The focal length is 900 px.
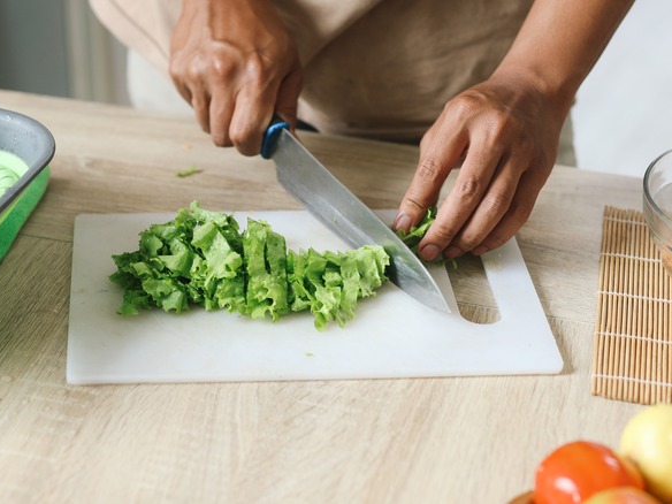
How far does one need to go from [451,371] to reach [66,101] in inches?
38.1

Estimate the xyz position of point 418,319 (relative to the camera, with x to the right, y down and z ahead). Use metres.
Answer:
(0.10, 0.08, 1.14)

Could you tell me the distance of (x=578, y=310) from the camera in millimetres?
1194

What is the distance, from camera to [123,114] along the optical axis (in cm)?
162

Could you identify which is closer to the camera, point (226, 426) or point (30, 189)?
point (226, 426)

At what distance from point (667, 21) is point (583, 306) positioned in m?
2.20

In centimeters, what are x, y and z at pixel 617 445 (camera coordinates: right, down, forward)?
(30, 21, 98)

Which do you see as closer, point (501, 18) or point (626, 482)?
point (626, 482)

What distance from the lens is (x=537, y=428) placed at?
99cm

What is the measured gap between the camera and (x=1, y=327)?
43.1 inches

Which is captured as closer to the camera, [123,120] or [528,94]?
[528,94]

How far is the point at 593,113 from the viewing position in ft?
10.8

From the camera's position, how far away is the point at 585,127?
10.9ft

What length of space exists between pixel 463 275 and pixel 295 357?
12.1 inches

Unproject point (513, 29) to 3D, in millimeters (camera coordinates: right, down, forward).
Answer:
(308, -386, 1570)

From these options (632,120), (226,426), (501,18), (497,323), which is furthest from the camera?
(632,120)

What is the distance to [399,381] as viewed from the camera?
41.2 inches

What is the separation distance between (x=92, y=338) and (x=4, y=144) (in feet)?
0.96

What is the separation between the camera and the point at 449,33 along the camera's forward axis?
1531 millimetres

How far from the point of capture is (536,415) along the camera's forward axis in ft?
3.30

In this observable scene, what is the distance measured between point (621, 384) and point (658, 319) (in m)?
0.16

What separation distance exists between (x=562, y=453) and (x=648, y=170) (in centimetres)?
58

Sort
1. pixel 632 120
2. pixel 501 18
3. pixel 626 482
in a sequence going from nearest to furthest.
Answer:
1. pixel 626 482
2. pixel 501 18
3. pixel 632 120
